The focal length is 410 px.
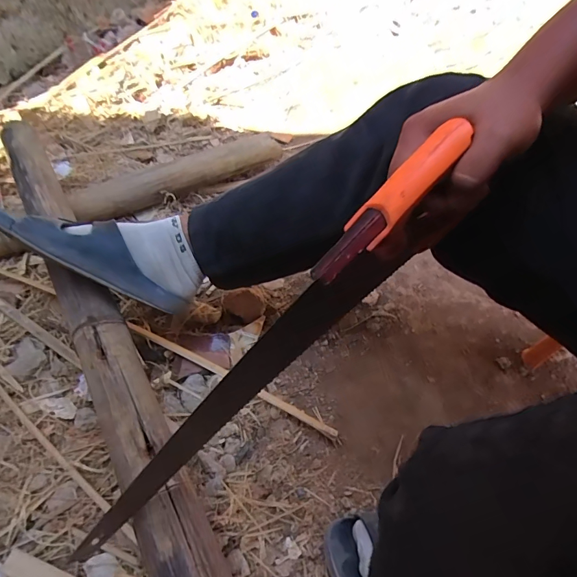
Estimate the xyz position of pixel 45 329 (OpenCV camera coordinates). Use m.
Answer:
(-0.413, 0.071, 0.686)

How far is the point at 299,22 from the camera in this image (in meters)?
1.501

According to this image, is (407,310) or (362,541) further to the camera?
(407,310)

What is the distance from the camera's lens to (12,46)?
1351mm

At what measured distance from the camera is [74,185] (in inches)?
35.17

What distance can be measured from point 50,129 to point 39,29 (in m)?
0.708

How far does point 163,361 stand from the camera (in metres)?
0.650

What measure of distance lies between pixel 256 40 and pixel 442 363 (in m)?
1.266

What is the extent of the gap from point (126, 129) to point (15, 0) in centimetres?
75.6

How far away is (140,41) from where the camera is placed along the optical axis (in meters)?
1.365

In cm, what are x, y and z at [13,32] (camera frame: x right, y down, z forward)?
(-90.4, -83.8, 135.2)

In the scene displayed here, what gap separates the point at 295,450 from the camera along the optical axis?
58.8 centimetres

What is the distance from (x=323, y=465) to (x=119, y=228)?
437mm

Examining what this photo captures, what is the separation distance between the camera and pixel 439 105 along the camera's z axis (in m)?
0.310

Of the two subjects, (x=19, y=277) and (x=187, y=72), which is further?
(x=187, y=72)

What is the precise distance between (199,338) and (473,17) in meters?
1.622

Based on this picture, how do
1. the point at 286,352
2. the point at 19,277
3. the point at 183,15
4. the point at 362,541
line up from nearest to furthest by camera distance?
the point at 286,352 → the point at 362,541 → the point at 19,277 → the point at 183,15

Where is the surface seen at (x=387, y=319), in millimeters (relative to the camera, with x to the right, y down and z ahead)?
(176, 56, 731)

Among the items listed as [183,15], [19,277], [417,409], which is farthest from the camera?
[183,15]

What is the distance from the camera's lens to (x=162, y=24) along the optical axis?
1502 mm

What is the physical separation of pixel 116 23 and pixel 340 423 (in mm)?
1752

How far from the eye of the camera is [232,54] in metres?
1.376

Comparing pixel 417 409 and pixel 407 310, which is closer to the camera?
pixel 417 409
